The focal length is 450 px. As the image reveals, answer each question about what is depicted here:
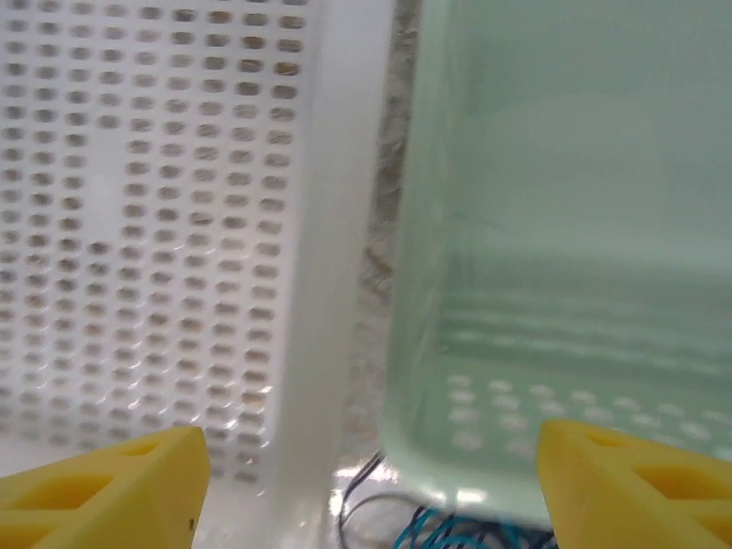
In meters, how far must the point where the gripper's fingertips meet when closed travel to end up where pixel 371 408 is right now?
0.106

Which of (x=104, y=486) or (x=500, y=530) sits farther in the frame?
(x=500, y=530)

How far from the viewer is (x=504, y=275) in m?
0.184

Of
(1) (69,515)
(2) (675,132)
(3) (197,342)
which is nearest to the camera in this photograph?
(1) (69,515)

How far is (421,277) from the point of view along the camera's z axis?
0.190m

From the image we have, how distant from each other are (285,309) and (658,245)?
15.4cm

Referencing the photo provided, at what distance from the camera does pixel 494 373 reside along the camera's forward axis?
0.188 metres

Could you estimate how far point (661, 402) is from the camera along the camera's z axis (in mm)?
178

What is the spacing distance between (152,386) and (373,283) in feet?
0.374

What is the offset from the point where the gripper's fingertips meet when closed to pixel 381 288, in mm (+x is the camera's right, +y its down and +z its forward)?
(5, -30, 99)

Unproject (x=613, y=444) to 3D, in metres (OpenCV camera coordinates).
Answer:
(0.043, 0.030, 0.077)

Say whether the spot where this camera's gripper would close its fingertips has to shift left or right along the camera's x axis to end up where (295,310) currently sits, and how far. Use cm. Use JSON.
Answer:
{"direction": "left", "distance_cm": 3.2}

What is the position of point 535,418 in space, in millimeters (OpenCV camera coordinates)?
(70, 60, 186)

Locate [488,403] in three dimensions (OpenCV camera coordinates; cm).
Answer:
(5.1, 5.4, 18.9)

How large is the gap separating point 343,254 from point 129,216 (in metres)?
0.100

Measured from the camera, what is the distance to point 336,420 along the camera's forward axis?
199 mm

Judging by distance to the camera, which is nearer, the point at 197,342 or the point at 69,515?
the point at 69,515

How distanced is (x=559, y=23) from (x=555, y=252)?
89 mm

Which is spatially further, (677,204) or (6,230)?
(6,230)

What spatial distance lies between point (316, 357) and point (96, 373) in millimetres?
109

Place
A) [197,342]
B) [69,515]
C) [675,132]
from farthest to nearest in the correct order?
[197,342] > [675,132] > [69,515]

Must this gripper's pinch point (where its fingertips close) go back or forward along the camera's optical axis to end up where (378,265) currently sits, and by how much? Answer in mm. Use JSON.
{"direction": "forward", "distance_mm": 99}

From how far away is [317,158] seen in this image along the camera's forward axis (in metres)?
0.186

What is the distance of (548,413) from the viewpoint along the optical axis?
185 mm

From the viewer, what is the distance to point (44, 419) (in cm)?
21.9

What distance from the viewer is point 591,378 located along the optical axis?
18.2 centimetres

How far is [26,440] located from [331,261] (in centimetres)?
18.3
